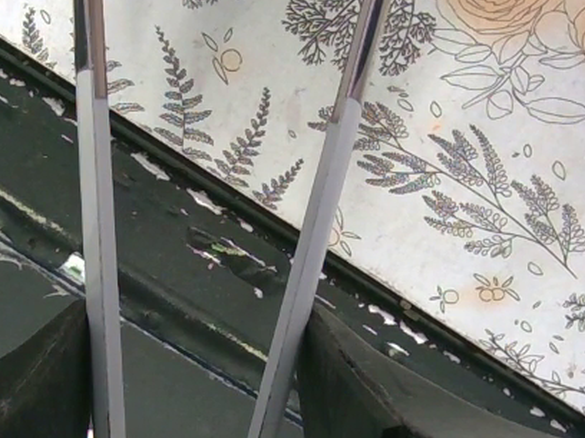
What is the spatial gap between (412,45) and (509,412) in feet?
0.487

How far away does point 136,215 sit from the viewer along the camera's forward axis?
0.767 feet

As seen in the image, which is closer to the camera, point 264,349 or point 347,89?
point 347,89

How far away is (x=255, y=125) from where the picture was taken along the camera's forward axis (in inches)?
8.79

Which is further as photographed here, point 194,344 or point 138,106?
point 194,344

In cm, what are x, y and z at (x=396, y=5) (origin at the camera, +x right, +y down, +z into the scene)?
(3.3, -7.0, 21.1)

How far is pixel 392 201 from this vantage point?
0.232m

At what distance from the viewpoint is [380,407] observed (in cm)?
8.6

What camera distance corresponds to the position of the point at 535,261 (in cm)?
23.8

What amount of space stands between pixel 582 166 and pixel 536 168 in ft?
0.048

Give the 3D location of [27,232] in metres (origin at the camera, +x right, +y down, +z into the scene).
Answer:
(-0.106, 0.005, 0.235)

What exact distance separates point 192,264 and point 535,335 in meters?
0.133

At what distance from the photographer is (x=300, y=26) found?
0.698ft

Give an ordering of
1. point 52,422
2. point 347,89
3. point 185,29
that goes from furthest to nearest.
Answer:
point 185,29
point 347,89
point 52,422

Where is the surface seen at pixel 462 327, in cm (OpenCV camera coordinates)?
(6.4, 4.2, 24.7)

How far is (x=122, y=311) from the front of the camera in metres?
0.243

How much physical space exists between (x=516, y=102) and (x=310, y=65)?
0.228ft

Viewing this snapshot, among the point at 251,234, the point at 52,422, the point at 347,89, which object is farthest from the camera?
the point at 251,234

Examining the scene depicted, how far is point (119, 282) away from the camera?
242 mm

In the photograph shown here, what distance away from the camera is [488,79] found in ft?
0.716

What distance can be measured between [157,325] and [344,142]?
0.126m

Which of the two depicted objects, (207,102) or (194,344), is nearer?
(207,102)

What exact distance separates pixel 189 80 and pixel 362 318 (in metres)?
0.111
